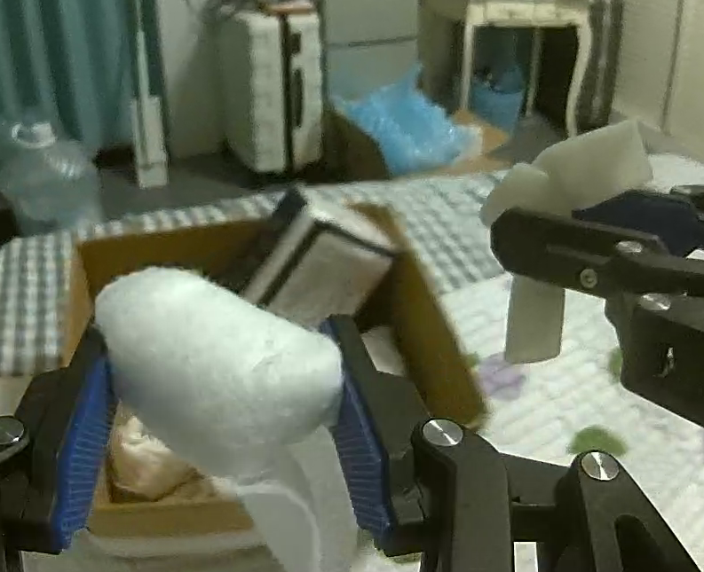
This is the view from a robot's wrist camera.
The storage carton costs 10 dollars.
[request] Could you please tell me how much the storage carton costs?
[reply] The storage carton costs 10 dollars.
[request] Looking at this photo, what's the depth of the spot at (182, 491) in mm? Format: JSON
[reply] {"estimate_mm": 318}
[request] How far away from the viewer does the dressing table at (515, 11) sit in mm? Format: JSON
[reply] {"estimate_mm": 1961}
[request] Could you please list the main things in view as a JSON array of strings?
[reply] ["robot grippers", "rolled white material", "cardboard box", "checked cloth", "white quilted cover", "suitcase", "plastic bag", "large clear plastic bottle", "curtain", "table with curved legs"]
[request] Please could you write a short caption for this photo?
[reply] Gripper holding a white roll above an open box
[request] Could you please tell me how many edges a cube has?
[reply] Twelve edges
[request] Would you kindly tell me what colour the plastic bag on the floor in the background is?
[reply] The plastic bag is light blue.
